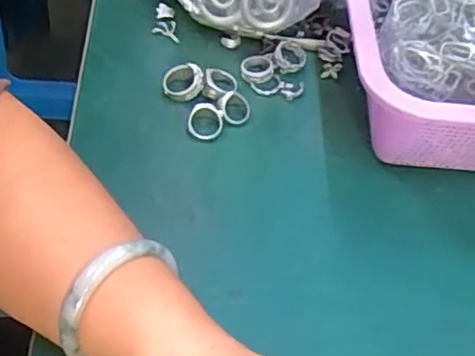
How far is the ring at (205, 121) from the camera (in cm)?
40.8
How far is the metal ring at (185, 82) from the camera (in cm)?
42.0
